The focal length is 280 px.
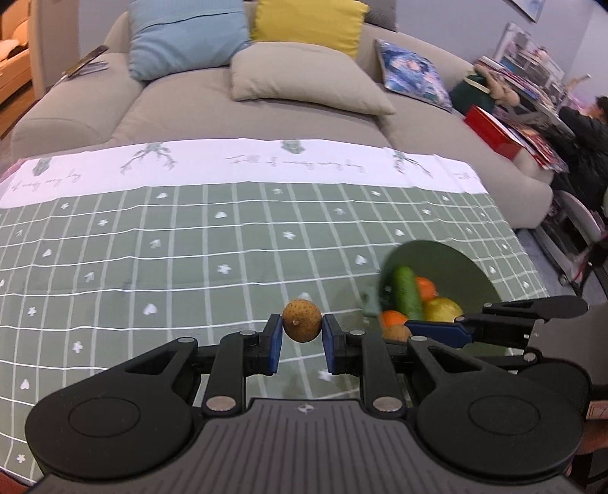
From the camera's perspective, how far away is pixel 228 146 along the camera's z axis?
1.721ft

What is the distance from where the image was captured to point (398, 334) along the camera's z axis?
0.628ft

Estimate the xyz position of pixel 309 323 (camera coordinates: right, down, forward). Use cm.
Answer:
(0.2, 3.7, 14.9)

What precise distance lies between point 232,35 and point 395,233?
871 mm

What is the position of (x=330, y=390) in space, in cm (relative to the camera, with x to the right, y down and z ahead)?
(2.7, 14.9, 28.5)

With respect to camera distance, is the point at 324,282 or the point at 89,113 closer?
the point at 324,282

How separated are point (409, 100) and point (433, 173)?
50.6 centimetres

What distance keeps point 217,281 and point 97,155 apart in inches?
16.13

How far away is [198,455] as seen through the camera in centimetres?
4.2

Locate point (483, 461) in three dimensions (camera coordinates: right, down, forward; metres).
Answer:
(0.035, 0.040, 0.035)

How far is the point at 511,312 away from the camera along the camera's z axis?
15.7cm

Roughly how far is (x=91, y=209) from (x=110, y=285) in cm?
16.2

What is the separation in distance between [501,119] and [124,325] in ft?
5.381

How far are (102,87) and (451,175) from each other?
0.995m

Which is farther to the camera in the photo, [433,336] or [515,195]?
[515,195]

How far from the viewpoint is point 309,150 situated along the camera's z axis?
0.567 m

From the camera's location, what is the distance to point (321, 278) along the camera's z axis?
1.227 ft

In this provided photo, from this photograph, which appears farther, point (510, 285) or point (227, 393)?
point (510, 285)

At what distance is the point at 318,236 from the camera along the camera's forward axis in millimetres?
419

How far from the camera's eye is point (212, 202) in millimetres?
420

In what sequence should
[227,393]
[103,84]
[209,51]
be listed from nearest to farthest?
[227,393] → [103,84] → [209,51]

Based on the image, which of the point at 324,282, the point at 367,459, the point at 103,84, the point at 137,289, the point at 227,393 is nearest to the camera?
the point at 367,459

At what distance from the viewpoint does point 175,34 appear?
0.665 metres
